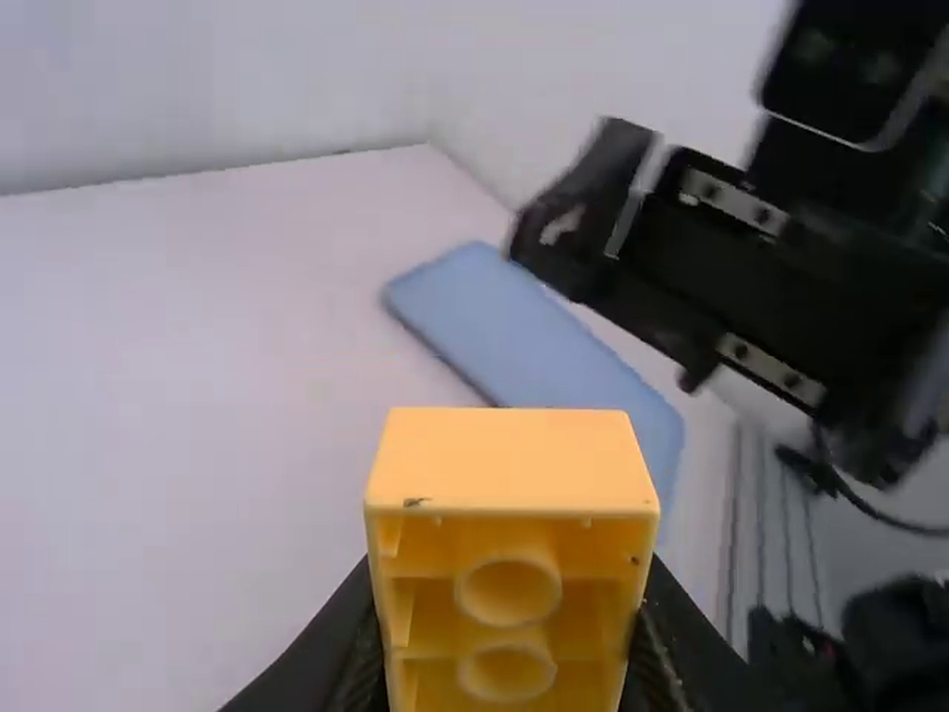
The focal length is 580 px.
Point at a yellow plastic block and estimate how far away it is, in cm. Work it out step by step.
Location: (512, 519)
Endpoints: (369, 559), (650, 559)
Span in pixels = 650 - 369 = 281 px
True span: about 3.3 cm
Distance from the camera = focal length * true span / span in pixels = 580 * 3.3 / 281 = 6.8 cm
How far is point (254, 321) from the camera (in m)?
0.465
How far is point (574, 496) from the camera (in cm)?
6.8
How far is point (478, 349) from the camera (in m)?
0.624
